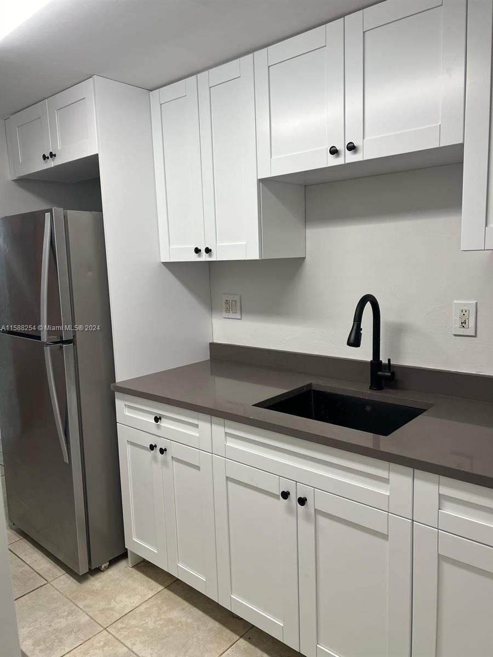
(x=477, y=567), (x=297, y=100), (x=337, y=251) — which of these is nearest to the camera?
(x=477, y=567)

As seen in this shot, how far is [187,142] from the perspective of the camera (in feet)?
7.17

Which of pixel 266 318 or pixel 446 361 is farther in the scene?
pixel 266 318

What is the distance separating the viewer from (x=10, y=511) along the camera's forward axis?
2740 mm

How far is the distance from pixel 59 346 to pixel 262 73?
136 centimetres

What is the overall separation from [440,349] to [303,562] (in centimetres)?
89

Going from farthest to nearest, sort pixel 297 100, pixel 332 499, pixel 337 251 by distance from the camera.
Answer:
pixel 337 251 → pixel 297 100 → pixel 332 499

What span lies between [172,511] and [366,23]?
190 cm

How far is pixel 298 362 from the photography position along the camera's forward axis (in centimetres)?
230

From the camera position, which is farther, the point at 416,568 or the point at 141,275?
the point at 141,275

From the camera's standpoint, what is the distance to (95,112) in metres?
2.12

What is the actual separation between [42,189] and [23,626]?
2124 mm

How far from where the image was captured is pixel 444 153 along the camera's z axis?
1.59m

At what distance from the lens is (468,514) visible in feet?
4.14

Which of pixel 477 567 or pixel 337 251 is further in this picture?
pixel 337 251

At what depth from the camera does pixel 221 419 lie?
182 cm

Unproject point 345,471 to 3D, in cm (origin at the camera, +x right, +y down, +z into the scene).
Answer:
(29, 42, 149)

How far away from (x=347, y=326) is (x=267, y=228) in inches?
20.8

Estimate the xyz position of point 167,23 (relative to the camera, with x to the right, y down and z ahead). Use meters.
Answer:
(-0.26, -1.02, 1.70)

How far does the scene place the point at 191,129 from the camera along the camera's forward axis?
2.15 meters

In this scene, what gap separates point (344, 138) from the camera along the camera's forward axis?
1686 mm

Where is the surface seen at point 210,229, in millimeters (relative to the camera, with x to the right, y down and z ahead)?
(-155, -424, 2168)

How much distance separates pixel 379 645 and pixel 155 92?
7.44 ft
